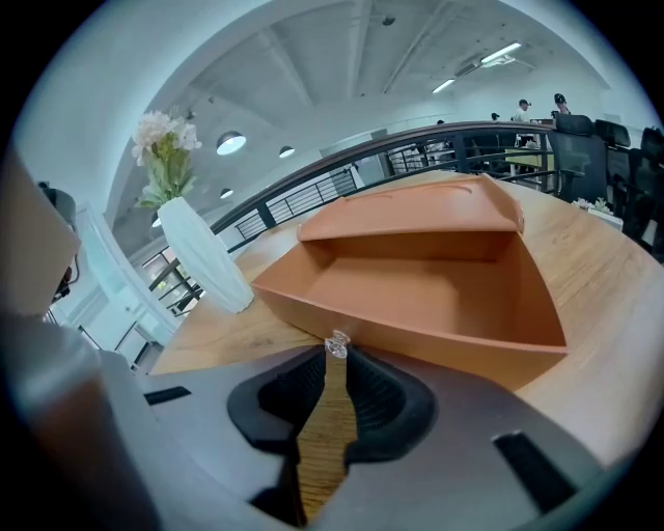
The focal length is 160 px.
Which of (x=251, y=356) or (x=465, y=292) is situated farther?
(x=251, y=356)

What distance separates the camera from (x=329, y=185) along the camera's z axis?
5.791 metres

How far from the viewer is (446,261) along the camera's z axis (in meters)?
0.157

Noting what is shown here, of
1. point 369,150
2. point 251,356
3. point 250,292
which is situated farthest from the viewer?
point 369,150

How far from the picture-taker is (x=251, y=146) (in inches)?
157.17

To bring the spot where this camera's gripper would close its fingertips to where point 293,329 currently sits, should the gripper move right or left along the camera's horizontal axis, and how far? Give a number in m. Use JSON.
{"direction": "left", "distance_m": 0.047}

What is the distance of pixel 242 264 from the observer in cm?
53.1

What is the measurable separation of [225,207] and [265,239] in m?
6.659

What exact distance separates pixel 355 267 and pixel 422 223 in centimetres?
11.3

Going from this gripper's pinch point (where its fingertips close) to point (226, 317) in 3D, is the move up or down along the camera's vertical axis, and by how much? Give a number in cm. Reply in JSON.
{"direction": "down", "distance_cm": 4.6}

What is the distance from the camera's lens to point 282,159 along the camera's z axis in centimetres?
488.5

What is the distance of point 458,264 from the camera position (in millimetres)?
148

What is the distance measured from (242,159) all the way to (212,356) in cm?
626.6

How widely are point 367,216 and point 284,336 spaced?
7.28 inches

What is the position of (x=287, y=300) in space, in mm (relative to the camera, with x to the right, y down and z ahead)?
(-43, 29, 136)

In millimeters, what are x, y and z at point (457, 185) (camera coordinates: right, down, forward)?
(160, -110, 164)

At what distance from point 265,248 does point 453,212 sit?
0.605 metres

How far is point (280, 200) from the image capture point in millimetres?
5387

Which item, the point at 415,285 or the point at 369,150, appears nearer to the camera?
the point at 415,285

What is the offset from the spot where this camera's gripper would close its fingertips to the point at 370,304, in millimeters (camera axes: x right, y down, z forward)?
(42, -16, 50)

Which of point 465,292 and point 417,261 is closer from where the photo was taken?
point 465,292

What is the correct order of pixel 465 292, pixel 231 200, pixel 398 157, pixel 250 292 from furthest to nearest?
pixel 231 200, pixel 398 157, pixel 250 292, pixel 465 292

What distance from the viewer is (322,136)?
4.608m

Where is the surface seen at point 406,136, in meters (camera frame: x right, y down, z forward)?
(0.376, -0.707, 0.659)

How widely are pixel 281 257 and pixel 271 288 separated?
1.64 inches

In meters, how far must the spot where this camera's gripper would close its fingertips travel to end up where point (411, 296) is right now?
0.094

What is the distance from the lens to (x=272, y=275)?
0.186 meters
